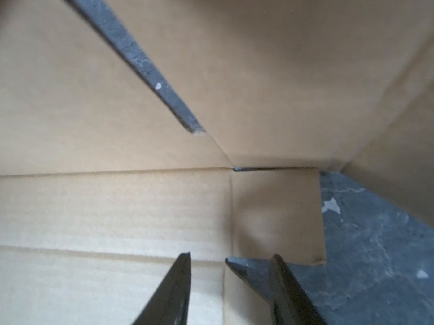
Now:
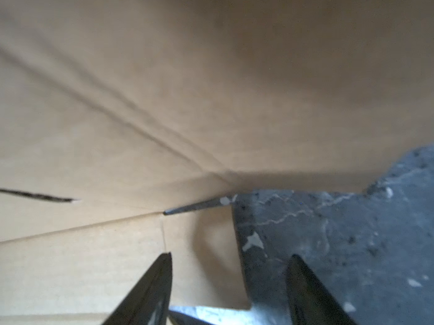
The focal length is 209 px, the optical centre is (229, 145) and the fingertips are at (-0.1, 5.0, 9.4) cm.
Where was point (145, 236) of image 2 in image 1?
[211, 188]
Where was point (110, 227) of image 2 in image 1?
[171, 175]
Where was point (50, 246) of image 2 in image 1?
[98, 185]
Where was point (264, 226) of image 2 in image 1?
[343, 193]
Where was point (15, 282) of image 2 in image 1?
[51, 215]
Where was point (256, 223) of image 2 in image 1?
[334, 190]
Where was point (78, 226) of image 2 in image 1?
[136, 170]
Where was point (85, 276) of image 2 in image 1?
[138, 219]
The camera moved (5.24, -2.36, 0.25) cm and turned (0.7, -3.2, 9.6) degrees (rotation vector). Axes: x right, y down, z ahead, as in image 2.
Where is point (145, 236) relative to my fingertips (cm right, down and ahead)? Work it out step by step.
In image 1: (211, 188)
Lens distortion: small
With the camera's turn undone = (211, 188) rotated by (-0.7, 3.2, -9.6) degrees = (230, 192)
Parallax in x = 230 − 145 = 85 px
Pixels from centre = 230 − 229 = 1 px
Depth = (focal length × move right − pixels from centre × move ahead) / parallax = (209 × 5.24 − 1 × 0.25) / 85 = (1095.16 − 0.25) / 85 = 1094.91 / 85 = 12.9 cm
Right of the camera ≈ -5.1 cm
Down from the camera ≈ 5.2 cm
Offset = (right, down, depth) − fingertips = (-5.1, 5.2, 12.9) − (-0.1, 5.0, 9.4) = (-5.0, 0.2, 3.5) cm
Is that point where the fingertips would close? no
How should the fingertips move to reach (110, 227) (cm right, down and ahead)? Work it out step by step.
In image 1: (171, 175)
Lens distortion: small
With the camera's turn undone = (171, 175) rotated by (-0.7, 3.2, -9.6) degrees = (189, 185)
Parallax in x = 189 − 110 = 79 px
Pixels from centre = 189 − 229 = -40 px
Depth = (focal length × move right − pixels from centre × move ahead) / parallax = (209 × 5.24 − (-40) × 0.25) / 79 = (1095.16 − (-10)) / 79 = 1105.16 / 79 = 14.0 cm
Right of the camera ≈ -7.9 cm
Down from the camera ≈ 5.2 cm
Offset = (right, down, depth) − fingertips = (-7.9, 5.2, 14.0) − (-0.1, 5.0, 9.4) = (-7.8, 0.2, 4.6) cm
Is that point where the fingertips would close? no
